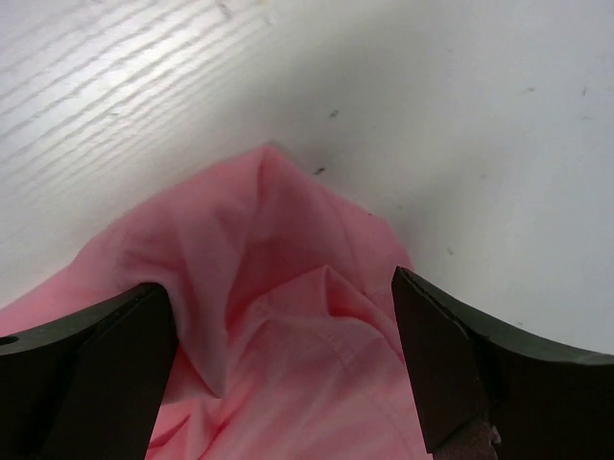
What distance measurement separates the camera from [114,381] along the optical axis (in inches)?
3.62

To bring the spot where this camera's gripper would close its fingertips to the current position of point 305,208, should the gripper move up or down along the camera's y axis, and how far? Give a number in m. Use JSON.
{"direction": "up", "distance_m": 0.027}

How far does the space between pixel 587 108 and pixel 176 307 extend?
0.625ft

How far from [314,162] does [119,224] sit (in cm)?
7.6

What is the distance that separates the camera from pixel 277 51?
131 mm

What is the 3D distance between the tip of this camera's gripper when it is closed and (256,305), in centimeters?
1.8

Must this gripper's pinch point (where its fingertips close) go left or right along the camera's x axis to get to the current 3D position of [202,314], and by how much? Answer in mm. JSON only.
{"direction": "left", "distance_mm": 32}

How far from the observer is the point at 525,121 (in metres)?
0.159

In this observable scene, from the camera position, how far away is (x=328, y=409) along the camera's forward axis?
0.566 feet

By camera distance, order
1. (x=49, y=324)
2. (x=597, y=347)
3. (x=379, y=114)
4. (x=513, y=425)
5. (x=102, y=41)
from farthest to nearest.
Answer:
(x=597, y=347)
(x=379, y=114)
(x=102, y=41)
(x=49, y=324)
(x=513, y=425)

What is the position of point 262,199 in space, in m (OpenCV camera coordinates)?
(-0.017, -0.014, 0.142)

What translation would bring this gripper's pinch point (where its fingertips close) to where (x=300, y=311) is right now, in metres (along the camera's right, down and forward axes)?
(0.004, 0.015, 0.008)

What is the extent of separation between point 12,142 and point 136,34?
0.179 ft

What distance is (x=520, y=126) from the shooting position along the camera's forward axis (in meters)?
0.159

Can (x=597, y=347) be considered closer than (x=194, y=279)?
No

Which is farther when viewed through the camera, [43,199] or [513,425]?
[43,199]

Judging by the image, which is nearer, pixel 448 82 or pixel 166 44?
pixel 166 44

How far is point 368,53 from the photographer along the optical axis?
5.39 inches

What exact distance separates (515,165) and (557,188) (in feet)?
0.091

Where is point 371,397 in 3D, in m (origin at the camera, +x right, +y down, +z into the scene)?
(0.031, 0.078, 0.180)

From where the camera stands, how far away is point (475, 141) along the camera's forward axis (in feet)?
0.516

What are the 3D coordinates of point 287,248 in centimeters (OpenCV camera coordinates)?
(-0.8, 0.5, 15.0)

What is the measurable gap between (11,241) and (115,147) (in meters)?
0.052

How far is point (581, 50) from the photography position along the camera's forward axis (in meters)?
0.153

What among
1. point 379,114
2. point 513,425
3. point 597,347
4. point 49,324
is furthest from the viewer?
point 597,347

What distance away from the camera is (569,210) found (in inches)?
7.06
